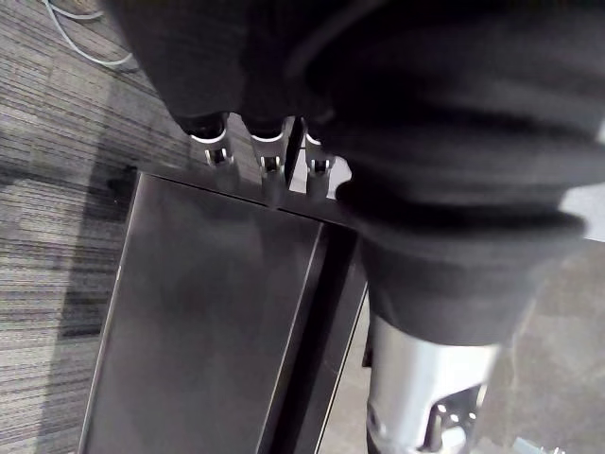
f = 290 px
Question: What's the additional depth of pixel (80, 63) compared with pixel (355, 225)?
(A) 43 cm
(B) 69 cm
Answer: A

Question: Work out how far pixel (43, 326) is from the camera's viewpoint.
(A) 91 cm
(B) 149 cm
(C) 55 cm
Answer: C

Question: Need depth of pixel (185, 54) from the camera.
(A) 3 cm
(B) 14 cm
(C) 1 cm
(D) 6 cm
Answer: D

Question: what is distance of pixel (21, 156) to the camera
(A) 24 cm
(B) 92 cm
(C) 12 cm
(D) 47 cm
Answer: D

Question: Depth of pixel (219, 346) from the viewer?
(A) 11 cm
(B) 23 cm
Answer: B

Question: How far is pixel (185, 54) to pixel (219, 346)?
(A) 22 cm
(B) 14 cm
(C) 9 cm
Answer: A

